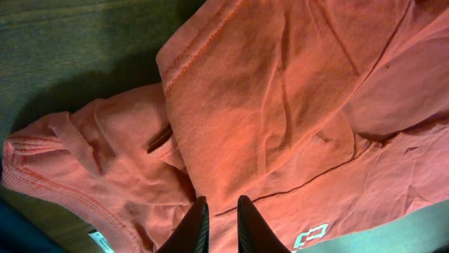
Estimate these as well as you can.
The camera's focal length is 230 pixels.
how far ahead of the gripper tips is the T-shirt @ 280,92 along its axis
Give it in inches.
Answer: 2.9
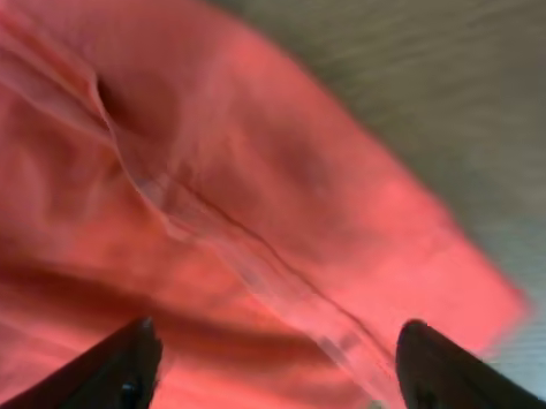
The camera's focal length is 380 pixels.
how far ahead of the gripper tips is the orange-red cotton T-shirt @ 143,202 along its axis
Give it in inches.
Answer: 3.9
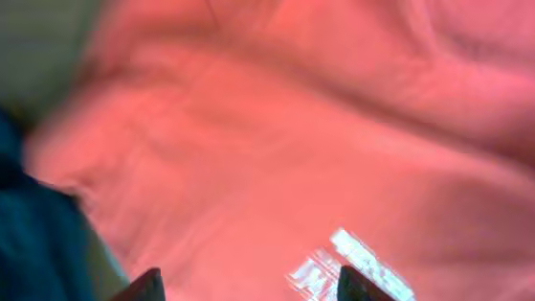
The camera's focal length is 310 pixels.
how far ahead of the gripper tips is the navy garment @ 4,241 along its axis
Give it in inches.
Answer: 4.0
